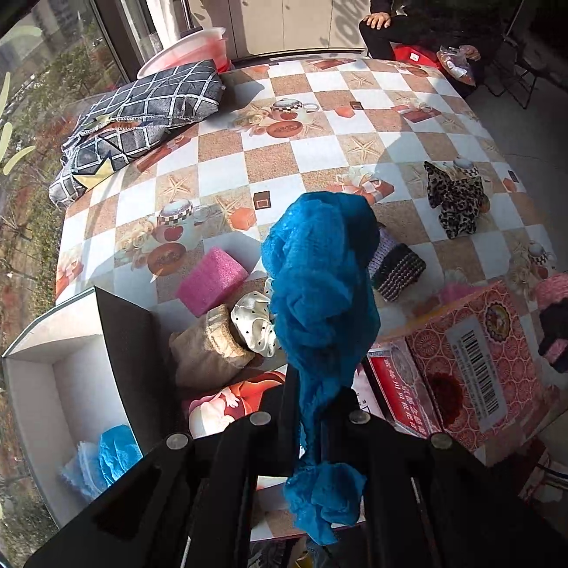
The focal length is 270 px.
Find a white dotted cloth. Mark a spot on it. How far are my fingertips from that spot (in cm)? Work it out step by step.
Where the fingertips would meet: at (306, 368), depth ≈ 13.1 cm
White dotted cloth: at (257, 323), depth ≈ 23.7 cm
Ahead = object depth - fingertip depth = 23.7 - 13.1 = 10.6 cm
Right of the fingertips ≈ -4.4 cm
Down from the fingertips ≈ -1.2 cm
Total distance = √(ahead² + right² + down²) = √(10.6² + (-4.4)² + (-1.2)²) = 11.5 cm
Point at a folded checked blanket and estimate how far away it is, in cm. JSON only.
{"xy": [147, 113], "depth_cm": 26.1}
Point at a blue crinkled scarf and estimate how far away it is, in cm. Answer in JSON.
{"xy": [321, 284], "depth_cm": 7.0}
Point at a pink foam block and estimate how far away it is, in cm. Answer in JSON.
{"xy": [213, 279], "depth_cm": 26.0}
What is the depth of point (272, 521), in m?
0.218
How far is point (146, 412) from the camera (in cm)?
18.1
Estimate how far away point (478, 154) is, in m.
0.342
